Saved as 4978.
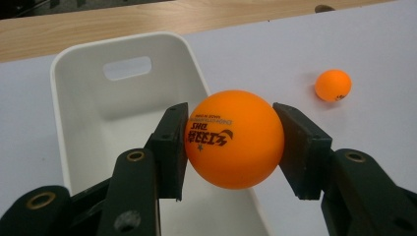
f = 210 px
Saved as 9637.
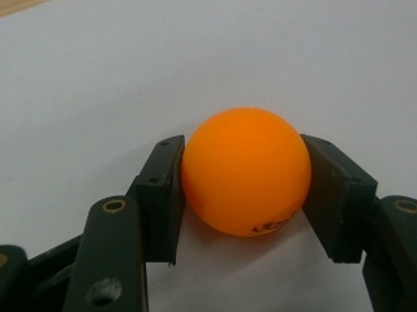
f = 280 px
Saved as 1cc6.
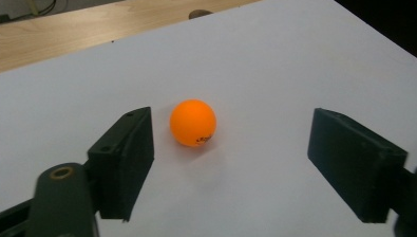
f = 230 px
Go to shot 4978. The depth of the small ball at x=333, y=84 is twenty-six centimetres.
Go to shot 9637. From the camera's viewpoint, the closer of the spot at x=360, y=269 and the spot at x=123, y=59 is the spot at x=360, y=269.
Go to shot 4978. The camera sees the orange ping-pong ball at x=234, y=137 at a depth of eight centimetres.
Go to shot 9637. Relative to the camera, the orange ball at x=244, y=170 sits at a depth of eight centimetres.
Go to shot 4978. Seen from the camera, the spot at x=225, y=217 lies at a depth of nineteen centimetres.
